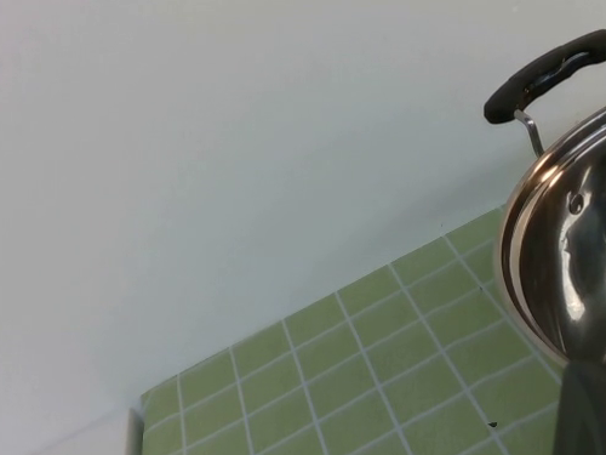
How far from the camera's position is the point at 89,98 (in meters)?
0.49

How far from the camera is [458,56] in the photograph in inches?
20.65

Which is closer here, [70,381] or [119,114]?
[119,114]

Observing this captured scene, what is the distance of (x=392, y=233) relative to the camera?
59.5cm

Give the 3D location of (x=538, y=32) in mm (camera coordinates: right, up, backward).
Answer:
(170, 141, -527)

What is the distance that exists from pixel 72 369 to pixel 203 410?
4.46 inches

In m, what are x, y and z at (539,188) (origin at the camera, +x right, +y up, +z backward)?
(0.122, 0.020, -0.373)

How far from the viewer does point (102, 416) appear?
0.63 metres

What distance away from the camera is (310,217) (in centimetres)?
57.1

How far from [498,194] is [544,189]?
0.22m

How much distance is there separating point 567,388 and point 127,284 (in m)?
0.49

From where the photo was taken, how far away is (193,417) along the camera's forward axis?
1.883ft

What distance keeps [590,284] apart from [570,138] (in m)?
0.08

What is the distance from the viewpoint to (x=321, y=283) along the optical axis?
1.991 feet

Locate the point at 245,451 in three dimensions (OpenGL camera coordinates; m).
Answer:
(-0.040, -0.158, -0.518)

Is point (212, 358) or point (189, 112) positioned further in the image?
point (212, 358)

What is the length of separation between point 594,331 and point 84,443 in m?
0.42

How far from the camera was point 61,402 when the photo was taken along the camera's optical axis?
24.09 inches

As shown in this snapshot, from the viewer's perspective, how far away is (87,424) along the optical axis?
628 millimetres

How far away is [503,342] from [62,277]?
322 mm
